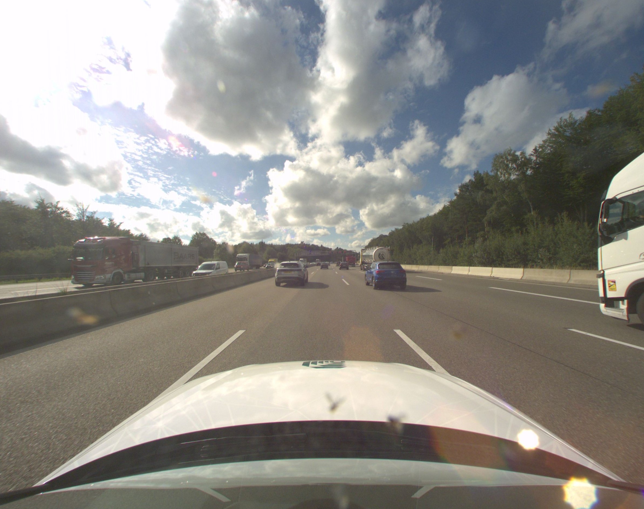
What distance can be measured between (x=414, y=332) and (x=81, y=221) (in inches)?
3057

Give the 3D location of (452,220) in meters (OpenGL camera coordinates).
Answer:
(32.43, 8.24, -65.61)

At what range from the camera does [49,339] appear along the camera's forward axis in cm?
538

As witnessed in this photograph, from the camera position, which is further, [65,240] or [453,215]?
[453,215]

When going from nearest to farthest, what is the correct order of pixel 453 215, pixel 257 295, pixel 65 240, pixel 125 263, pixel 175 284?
pixel 175 284 → pixel 257 295 → pixel 125 263 → pixel 65 240 → pixel 453 215

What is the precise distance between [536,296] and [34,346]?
50.1 ft

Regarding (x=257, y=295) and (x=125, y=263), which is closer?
(x=257, y=295)

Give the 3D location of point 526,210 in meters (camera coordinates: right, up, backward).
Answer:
(37.94, 7.99, -49.28)

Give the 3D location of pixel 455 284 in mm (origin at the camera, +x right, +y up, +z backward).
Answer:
(8473, -1882, -16723)

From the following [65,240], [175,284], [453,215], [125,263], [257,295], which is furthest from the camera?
[453,215]

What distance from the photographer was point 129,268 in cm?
2168

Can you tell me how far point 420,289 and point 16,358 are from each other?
13667 millimetres

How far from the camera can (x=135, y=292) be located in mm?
8720

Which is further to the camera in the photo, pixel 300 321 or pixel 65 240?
pixel 65 240

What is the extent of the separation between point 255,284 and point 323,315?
12.3m

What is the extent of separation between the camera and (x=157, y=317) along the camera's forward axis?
7.66 m

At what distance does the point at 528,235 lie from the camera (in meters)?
43.8

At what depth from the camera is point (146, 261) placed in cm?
2363

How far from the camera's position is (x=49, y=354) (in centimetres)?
441

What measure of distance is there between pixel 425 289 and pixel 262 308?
9083mm

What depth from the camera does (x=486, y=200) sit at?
5443 centimetres

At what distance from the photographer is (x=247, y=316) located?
24.3 ft

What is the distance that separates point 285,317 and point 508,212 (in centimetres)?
5932
